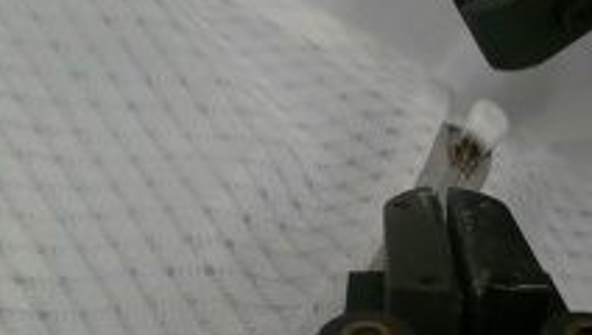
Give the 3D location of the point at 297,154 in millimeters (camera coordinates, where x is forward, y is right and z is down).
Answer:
(158, 1, -3)

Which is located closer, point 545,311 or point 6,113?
point 545,311

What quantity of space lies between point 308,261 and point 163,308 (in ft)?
0.113

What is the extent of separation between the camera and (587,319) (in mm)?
69

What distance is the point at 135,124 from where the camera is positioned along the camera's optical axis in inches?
6.00

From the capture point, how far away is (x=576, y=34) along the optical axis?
137mm

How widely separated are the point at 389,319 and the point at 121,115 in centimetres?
10.0

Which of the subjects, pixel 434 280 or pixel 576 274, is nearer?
pixel 434 280

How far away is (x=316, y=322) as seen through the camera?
0.449ft

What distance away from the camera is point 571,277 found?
16.0 centimetres

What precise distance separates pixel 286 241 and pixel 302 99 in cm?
4.2

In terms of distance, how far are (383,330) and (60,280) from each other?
8.4 cm

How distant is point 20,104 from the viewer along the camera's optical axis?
0.487 feet

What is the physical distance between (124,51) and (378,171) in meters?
0.071

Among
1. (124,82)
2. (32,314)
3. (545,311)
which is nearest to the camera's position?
(545,311)

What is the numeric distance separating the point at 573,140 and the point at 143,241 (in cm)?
13.3

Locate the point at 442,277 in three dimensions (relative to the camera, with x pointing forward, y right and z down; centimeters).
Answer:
(7.9, 2.0, 1.5)

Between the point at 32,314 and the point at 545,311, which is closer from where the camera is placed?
the point at 545,311

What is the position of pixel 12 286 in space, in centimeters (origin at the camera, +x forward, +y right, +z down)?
(12.9, -5.6, 2.4)

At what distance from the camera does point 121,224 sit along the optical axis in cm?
13.9

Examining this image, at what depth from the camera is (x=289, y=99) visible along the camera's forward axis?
16.7cm

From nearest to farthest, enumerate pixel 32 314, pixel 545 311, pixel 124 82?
pixel 545 311, pixel 32 314, pixel 124 82

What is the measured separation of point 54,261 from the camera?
0.133 metres
